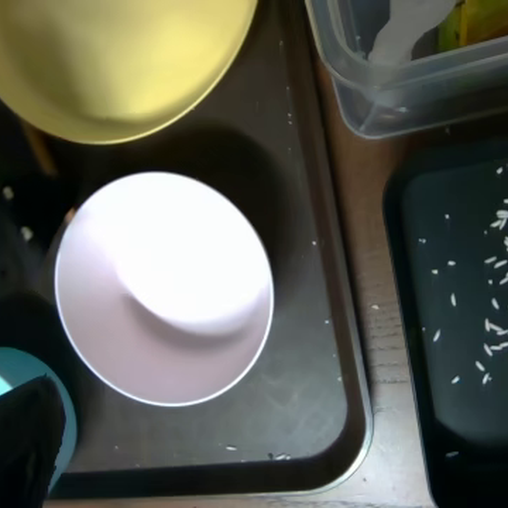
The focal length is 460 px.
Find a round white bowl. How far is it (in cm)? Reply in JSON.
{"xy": [165, 282], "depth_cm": 27.7}
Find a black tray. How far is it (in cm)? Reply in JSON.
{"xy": [448, 182], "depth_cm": 23.9}
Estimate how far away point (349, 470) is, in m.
0.256
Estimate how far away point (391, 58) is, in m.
0.219
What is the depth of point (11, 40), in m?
0.276
